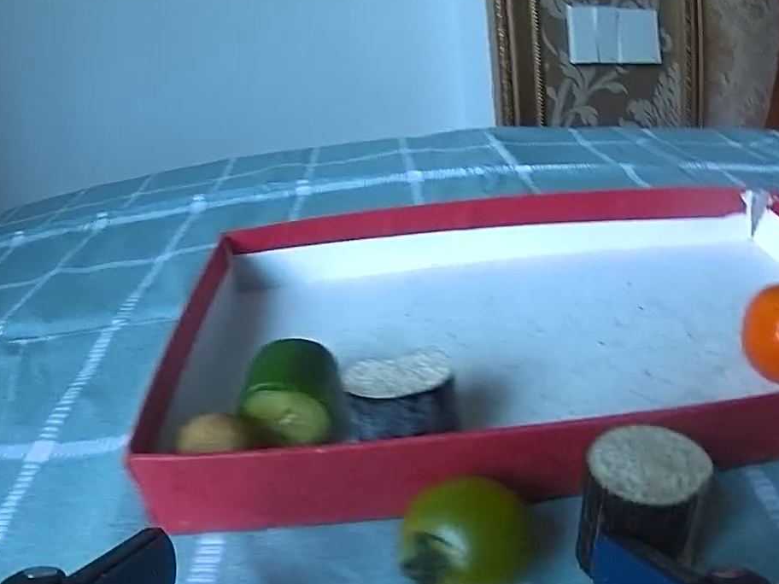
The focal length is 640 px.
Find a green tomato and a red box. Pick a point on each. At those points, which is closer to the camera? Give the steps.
Green tomato: pixel (463, 534), depth: about 15.4 cm
Red box: pixel (643, 237), depth: about 33.7 cm
Compare the depths: 15.4 < 33.7
Closer: green tomato
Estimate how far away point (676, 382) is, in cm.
23.4
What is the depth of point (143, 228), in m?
0.48
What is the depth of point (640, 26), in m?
0.82
